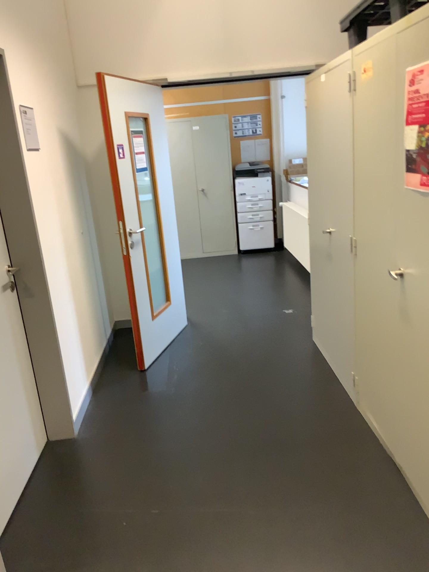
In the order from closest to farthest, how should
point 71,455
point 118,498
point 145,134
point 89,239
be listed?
point 118,498 < point 71,455 < point 145,134 < point 89,239

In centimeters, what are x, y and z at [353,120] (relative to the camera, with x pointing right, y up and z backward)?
(67, 76, -226)

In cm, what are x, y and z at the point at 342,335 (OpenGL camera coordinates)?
(76, -33, -281)

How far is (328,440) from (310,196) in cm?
151

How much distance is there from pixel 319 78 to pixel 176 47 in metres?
1.54

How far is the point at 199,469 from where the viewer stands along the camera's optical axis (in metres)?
2.31

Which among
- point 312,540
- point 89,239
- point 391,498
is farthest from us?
point 89,239

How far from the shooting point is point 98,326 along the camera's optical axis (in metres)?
3.65

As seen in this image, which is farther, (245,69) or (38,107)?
(245,69)

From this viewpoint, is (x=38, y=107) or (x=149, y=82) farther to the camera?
(x=149, y=82)

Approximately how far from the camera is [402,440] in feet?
6.76

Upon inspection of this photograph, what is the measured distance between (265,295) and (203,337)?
1.24 m

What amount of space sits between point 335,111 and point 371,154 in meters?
0.62

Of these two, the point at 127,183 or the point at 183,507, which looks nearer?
the point at 183,507

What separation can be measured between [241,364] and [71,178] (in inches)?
70.5

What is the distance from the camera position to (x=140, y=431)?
105 inches

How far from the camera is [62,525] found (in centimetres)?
204

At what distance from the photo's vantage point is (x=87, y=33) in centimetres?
364

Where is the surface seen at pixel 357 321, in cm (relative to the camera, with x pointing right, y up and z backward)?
(77, -22, -253)

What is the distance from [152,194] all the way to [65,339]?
4.68 ft

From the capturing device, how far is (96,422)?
9.18ft

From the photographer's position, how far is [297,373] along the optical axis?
10.4ft

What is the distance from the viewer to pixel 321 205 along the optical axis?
9.88 ft
